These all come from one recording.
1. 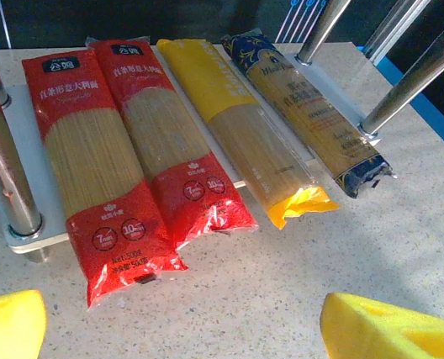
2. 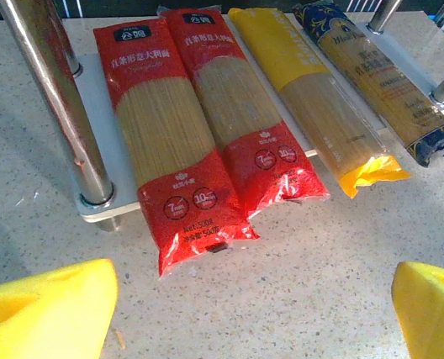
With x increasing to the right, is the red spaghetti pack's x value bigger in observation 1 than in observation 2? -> no
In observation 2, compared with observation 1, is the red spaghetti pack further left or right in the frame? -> right
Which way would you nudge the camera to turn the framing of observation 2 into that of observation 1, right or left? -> right
